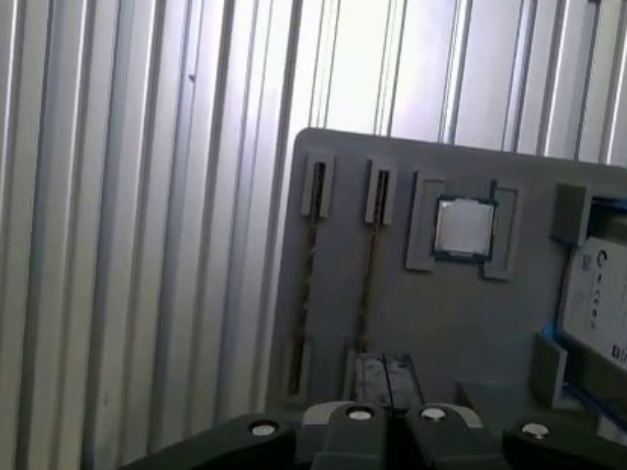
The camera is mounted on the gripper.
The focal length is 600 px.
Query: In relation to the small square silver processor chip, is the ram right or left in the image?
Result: Left
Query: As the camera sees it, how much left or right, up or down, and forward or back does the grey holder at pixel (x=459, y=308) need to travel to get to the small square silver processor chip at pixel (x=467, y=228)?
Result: Right 1 mm, up 49 mm, back 15 mm
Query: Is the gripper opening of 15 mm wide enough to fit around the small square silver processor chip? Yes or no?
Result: No
